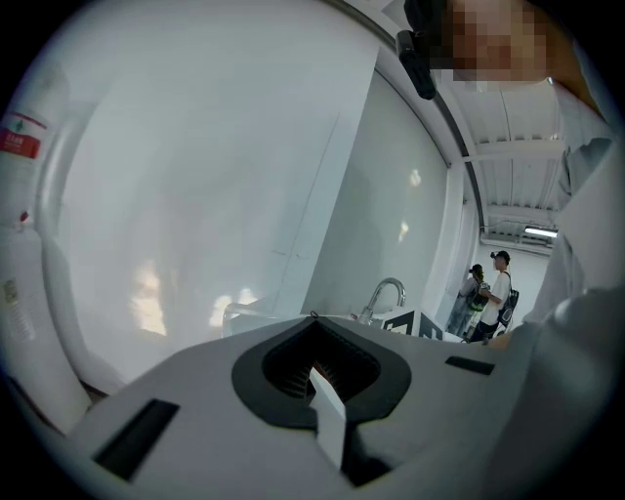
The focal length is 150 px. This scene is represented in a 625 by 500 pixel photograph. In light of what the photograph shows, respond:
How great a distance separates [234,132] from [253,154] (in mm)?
88

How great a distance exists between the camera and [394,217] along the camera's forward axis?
889 mm

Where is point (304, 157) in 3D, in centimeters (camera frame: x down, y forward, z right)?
(-28.1, 42.0, -2.7)

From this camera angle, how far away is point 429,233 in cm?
120.3

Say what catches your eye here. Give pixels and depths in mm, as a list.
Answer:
- chrome tap (368,312): 552 mm

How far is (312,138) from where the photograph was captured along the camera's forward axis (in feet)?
1.377

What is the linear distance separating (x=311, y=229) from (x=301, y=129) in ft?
1.095

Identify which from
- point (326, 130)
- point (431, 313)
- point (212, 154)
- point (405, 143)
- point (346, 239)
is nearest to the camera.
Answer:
point (212, 154)

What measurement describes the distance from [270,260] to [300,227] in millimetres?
136

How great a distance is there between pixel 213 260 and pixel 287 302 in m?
0.262

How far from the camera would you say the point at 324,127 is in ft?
1.416

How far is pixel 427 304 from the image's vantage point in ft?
4.424

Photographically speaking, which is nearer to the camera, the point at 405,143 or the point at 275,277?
the point at 275,277

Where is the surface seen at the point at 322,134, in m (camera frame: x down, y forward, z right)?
(-0.388, 0.433, 0.034)

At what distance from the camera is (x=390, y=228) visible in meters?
0.880

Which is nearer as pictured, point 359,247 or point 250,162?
point 250,162

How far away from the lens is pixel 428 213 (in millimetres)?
1145

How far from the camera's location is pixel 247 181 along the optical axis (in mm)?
362
